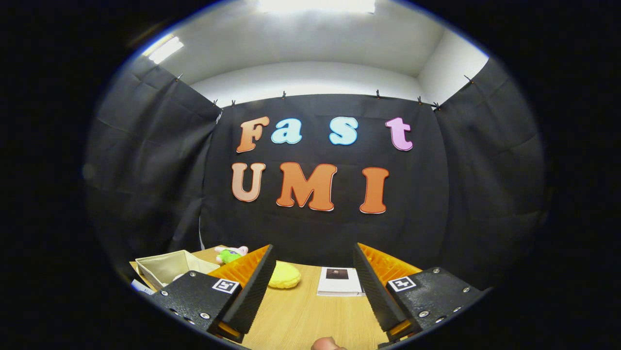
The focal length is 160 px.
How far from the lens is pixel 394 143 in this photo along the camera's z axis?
97.0 cm

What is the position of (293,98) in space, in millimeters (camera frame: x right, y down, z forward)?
(-206, -877, 1276)

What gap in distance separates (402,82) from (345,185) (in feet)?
6.985

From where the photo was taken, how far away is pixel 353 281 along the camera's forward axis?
0.541m

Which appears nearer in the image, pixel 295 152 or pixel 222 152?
pixel 295 152

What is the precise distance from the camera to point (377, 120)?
104.0 cm

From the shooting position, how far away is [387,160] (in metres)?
0.954

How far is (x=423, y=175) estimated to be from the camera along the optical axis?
0.878 meters

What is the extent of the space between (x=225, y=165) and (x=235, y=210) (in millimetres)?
462

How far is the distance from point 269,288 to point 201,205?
41.55 inches

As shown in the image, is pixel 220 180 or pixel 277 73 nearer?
pixel 220 180

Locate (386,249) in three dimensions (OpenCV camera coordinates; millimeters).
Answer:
(428, 468, 815)

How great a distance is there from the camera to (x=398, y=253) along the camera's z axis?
2.593ft

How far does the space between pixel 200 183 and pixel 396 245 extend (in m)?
1.599

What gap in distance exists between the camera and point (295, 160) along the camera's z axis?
108.1 centimetres

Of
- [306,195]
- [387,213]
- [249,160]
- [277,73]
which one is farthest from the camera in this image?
[277,73]

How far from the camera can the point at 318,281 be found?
1.904ft

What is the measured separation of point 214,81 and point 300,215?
3395 mm

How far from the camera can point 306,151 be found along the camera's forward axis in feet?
3.545

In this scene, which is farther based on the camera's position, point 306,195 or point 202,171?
point 202,171

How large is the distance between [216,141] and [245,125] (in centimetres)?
34.6

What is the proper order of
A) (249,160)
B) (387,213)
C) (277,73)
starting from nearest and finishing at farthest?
(387,213), (249,160), (277,73)

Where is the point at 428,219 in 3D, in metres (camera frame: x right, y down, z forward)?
(0.715, 0.276, 0.803)
